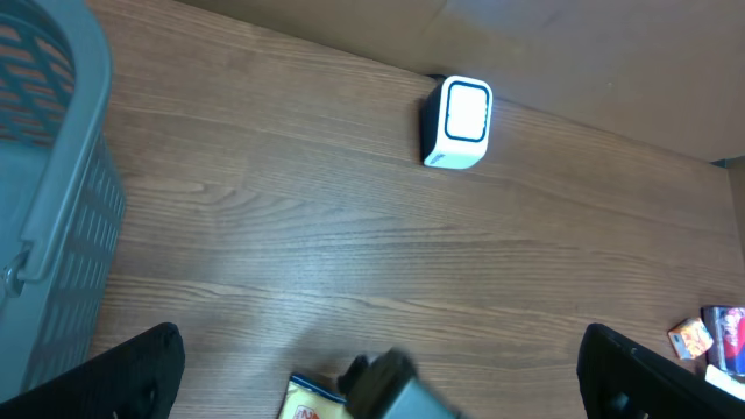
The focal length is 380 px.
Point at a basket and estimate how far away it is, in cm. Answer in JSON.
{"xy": [61, 182], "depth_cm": 20.1}
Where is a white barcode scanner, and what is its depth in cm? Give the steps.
Position in the image: (456, 109)
Edges: (456, 76), (456, 168)
Span in pixels = 168 − 76 = 92 px
Actual span ≈ 13.9 cm
Depth = focal length × actual span ÷ span in pixels = 380 × 13.9 ÷ 92 = 57.4 cm
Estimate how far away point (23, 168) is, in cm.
40.9
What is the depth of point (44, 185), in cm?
19.8
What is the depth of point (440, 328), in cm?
56.1
